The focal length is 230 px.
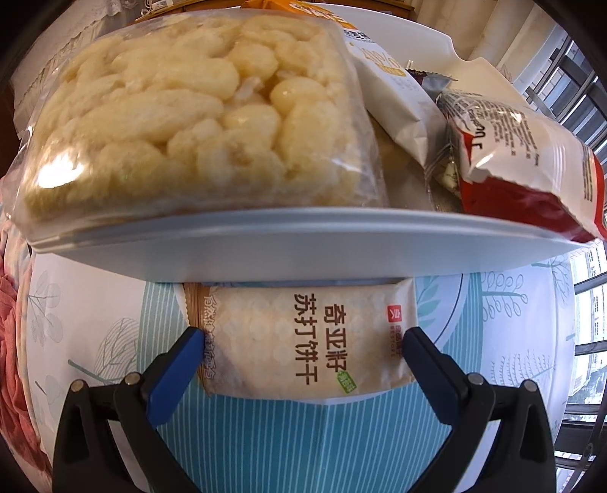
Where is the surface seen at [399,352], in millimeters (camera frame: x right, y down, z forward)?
(51, 48, 110)

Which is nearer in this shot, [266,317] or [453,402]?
[453,402]

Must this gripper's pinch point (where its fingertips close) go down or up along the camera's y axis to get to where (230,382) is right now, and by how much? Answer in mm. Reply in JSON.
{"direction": "down", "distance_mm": 27}

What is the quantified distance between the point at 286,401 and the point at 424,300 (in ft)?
0.327

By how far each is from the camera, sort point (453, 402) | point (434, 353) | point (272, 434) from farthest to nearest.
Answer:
point (272, 434)
point (434, 353)
point (453, 402)

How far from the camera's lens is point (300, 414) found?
10.6 centimetres

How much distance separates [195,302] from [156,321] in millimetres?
32

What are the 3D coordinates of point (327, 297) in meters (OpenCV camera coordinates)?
(0.012, 0.018, 0.116)

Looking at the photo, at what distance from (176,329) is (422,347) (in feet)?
0.421

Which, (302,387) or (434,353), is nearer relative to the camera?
(434,353)

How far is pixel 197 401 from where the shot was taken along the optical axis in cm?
10.4

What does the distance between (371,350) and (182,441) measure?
127mm

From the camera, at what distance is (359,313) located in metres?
0.114

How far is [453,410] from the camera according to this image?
53mm

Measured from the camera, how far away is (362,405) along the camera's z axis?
4.27 inches

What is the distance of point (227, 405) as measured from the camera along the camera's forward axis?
10.5cm

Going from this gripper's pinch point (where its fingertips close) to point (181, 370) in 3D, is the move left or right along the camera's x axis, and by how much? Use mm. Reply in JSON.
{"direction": "left", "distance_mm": 52}

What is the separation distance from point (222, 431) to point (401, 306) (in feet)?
0.404

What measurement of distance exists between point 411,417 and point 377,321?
0.069 metres

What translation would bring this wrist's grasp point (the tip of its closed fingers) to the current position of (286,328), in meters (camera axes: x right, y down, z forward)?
(-0.010, -0.003, -0.018)

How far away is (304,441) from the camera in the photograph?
0.331 feet

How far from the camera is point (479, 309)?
12.7 centimetres

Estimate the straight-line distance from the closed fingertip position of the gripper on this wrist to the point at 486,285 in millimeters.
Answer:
135

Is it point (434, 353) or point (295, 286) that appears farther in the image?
point (295, 286)

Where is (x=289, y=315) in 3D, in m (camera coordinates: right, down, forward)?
(-0.007, 0.027, 0.113)

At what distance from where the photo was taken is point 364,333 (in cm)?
11.1

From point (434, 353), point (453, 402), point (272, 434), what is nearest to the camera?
point (453, 402)
